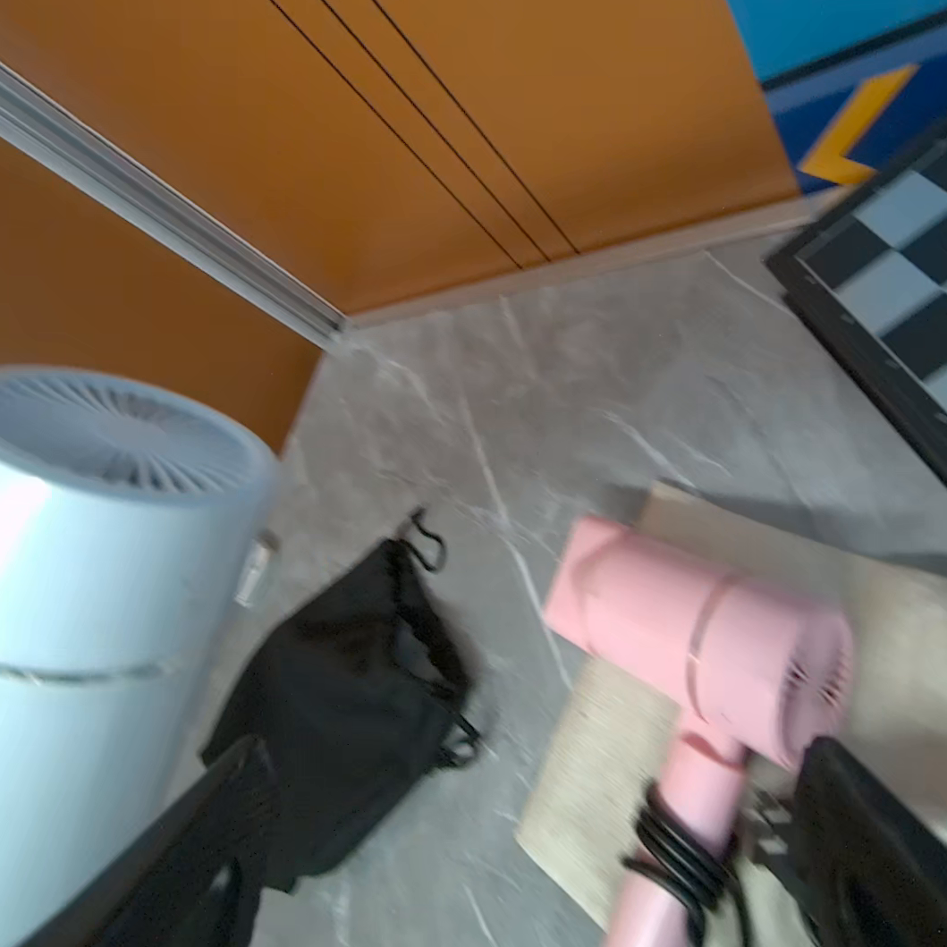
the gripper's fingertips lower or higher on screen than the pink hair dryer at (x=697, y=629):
Lower.
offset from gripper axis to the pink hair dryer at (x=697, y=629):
Right 7cm; down 10cm.
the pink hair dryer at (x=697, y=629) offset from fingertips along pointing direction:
14cm.
